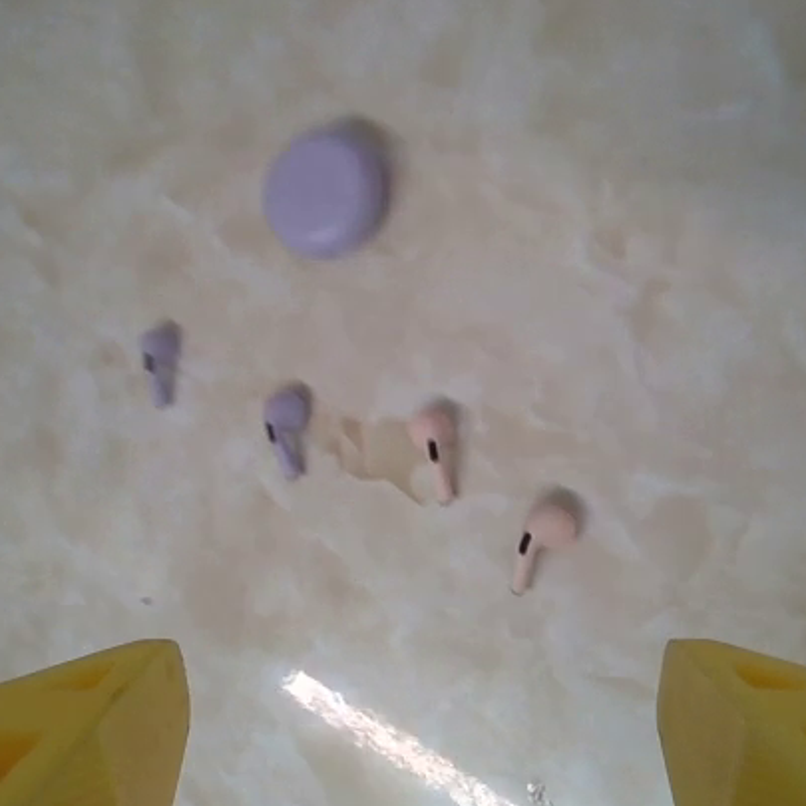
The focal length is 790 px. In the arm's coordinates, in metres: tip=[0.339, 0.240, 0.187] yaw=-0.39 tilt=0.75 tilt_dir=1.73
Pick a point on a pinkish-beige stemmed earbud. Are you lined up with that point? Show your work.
Pinkish-beige stemmed earbud: pixel (432, 428)
Going straight down, the gripper lands at: (654, 577)
Offset right in the image ≈ -0.071 m
Offset up in the image ≈ 0.050 m
Image right, in the arm's axes = (cos(yaw), sin(yaw)) = (cos(-0.39), sin(-0.39)) = (0.925, -0.380)
Image up, in the arm's axes = (-sin(yaw), cos(yaw)) = (0.380, 0.925)
Move = offset right * image right + offset up * image up = -0.071 * (0.925, -0.380) + 0.050 * (0.380, 0.925) = (-0.047, 0.073) m
Target = tip + move = (0.339, 0.240) + (-0.047, 0.073) = (0.292, 0.313) m
Length of the move = sqrt((-0.047)^2 + 0.073^2) = 0.087 m
Lined up (within 0.02 m)? 0.087 >= 0.02, so no
